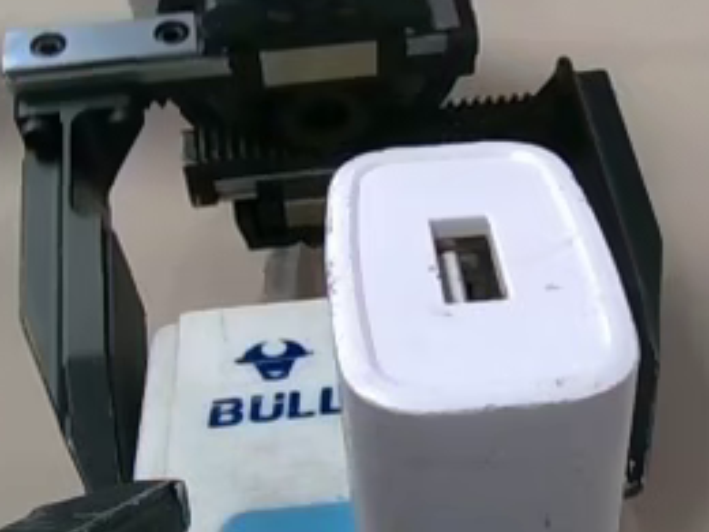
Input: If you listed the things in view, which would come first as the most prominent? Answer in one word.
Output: Charger
Input: Find the distance between the point at (358, 241) and the camera. (Unit: inches)
Output: 4.1in
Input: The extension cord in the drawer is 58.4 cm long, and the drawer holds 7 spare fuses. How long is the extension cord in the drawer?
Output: 58.4 cm
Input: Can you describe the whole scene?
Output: A white charger with a USB slot in its top stands close to the camera. Behind it is a flat white object with a dark blue BULL logo and a light blue patch. Black gripper parts are around them, over a plain beige surface.
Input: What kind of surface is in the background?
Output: A plain beige surface
